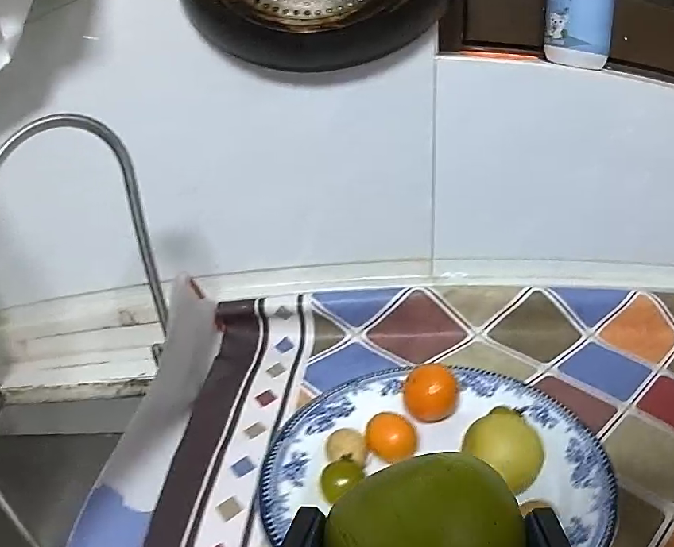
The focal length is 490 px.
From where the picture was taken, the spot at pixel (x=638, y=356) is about 376mm away.
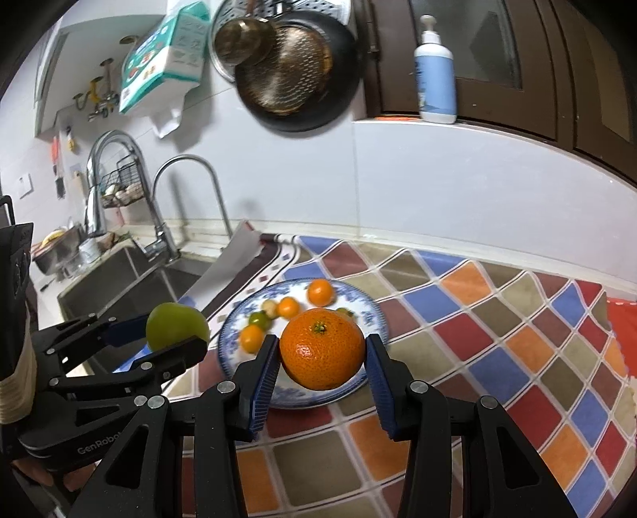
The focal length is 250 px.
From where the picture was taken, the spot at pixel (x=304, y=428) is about 208mm away.
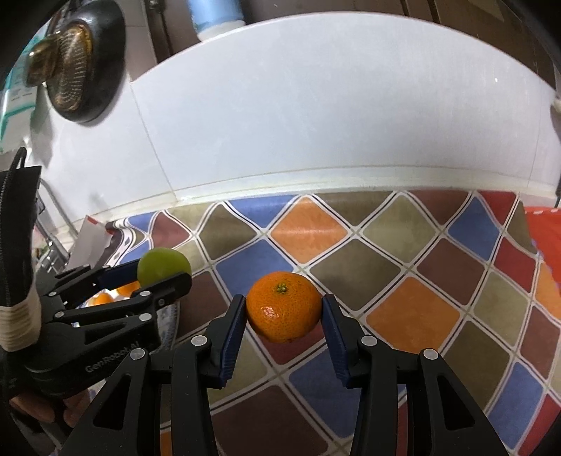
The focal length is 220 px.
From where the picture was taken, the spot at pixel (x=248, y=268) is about 231mm away.
